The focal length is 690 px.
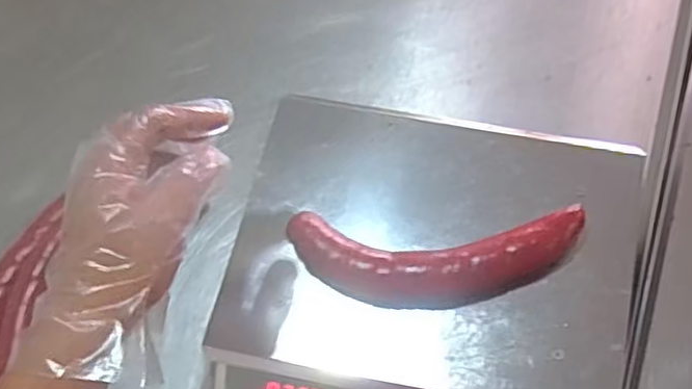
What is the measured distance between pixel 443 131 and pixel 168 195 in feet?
0.88

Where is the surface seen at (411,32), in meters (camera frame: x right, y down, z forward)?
(0.080, -0.188, 0.821)

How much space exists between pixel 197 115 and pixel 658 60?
1.736 feet

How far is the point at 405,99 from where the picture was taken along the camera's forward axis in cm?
78.3

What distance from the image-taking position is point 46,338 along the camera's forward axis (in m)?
0.41

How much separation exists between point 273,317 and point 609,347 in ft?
0.94

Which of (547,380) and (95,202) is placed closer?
(95,202)

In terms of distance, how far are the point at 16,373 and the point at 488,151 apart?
0.40m

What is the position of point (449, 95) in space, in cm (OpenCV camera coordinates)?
(11.9, -11.2, 78.1)

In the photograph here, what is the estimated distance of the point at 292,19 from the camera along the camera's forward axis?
2.799 feet

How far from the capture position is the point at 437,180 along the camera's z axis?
61.3cm

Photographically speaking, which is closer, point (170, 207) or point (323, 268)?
point (170, 207)

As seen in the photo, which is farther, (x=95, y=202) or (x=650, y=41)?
(x=650, y=41)

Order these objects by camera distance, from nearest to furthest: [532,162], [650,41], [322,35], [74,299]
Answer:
[74,299], [532,162], [650,41], [322,35]

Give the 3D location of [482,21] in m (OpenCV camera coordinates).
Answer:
(0.163, -0.203, 0.816)

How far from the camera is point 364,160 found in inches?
24.55

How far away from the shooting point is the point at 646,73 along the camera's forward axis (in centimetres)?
74.6

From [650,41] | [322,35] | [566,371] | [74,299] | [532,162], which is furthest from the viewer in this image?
[322,35]

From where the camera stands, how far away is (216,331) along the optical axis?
0.59 meters

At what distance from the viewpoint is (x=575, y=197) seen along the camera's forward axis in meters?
0.60

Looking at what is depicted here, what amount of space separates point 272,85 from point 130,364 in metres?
0.34

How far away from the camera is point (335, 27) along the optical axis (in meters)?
0.84

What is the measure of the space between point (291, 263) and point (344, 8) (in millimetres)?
379
